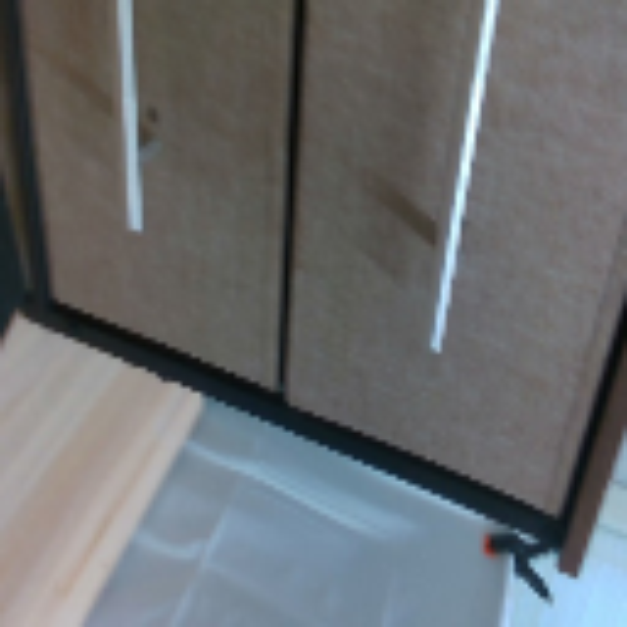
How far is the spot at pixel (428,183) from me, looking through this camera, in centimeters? The depth is 36.5 centimeters.
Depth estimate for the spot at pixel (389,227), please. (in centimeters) It's roughly 38.3 centimeters from the lens.
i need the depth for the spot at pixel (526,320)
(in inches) It's 14.6 inches away.
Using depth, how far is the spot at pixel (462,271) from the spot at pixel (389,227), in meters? Around 0.050 meters.
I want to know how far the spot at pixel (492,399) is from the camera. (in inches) Estimated at 15.7 inches.
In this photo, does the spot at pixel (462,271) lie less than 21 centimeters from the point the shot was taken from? No
